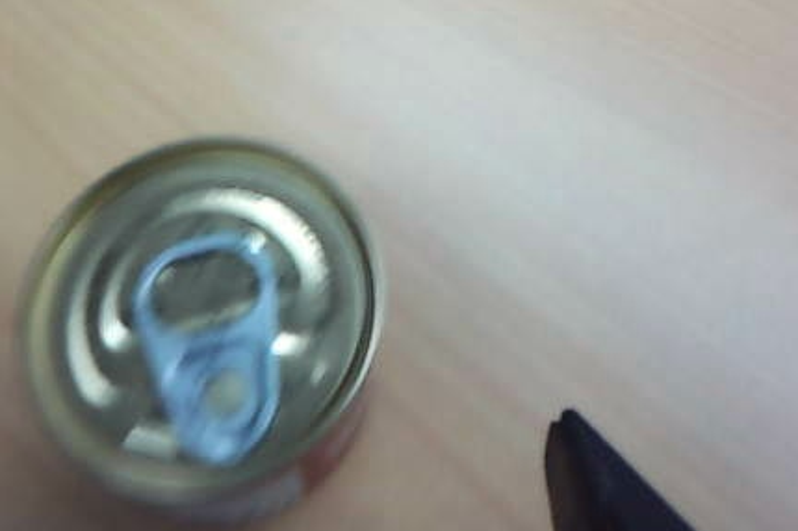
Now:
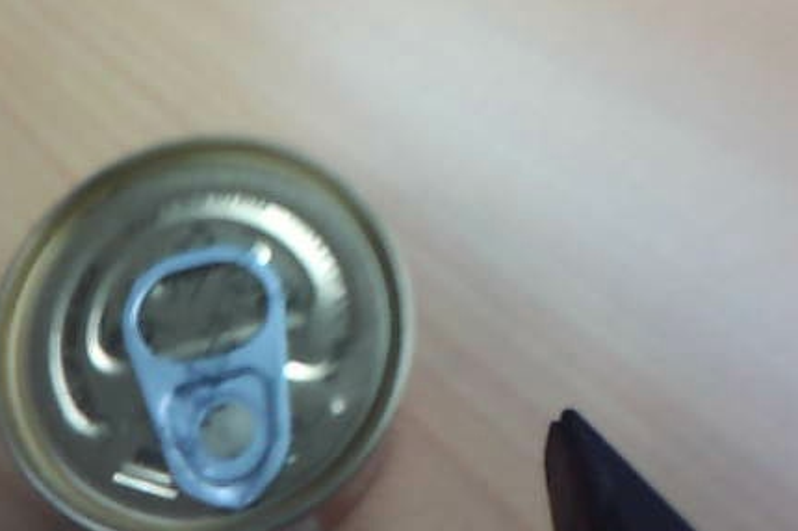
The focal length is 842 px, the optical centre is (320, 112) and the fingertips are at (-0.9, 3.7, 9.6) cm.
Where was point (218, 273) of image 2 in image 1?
[217, 258]
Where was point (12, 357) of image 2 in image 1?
[37, 335]
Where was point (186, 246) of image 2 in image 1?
[190, 234]
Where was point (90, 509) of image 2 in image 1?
[105, 465]
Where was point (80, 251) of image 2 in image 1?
[97, 241]
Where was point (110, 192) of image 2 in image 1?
[121, 189]
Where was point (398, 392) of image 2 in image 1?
[368, 361]
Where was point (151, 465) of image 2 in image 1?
[157, 427]
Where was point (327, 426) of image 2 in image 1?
[309, 390]
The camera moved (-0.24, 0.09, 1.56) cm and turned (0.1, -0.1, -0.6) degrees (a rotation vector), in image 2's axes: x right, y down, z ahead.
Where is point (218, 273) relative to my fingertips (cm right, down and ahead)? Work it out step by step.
In image 1: (217, 258)
Lens distortion: small, but the shift is too small to rely on once the turn is undone
Depth: about 11.9 cm
Right of the camera = (x - centre x) * depth / focal length = (218 - 320) * 11.9 / 842 = -1.4 cm
Down from the camera = (y - centre y) * depth / focal length = (273 - 112) * 11.9 / 842 = 2.3 cm
From the fingertips = (right, down, depth) - fingertips = (-1.4, 2.3, 11.9) - (-0.9, 3.7, 9.6) = (-0.5, -1.4, 2.3) cm
Would the fingertips close on that exact spot? no
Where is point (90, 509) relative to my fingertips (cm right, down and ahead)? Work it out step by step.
In image 1: (105, 465)
Lens distortion: small
Without the rotation = (105, 465) rotated by (-0.1, 0.1, 0.6) degrees = (103, 464)
Parallax in y = 464 - 509 = -45 px
Pixels from centre = 464 - 112 = 352 px
Depth = (focal length * move down - pixels from centre * move ahead) / parallax = (842 * 0.09 - 352 * 1.56) / (-45) = (75.78 - 549.12) / (-45) = -473.34 / (-45) = 10.5 cm
Right of the camera = (x - centre x) * depth / focal length = (90 - 320) * 10.5 / 842 = -2.9 cm
Down from the camera = (y - centre y) * depth / focal length = (509 - 112) * 10.5 / 842 = 5.0 cm
From the fingertips = (right, down, depth) - fingertips = (-2.9, 5.0, 10.5) - (-0.9, 3.7, 9.6) = (-2.0, 1.3, 0.9) cm
Would the fingertips close on that exact spot? maybe
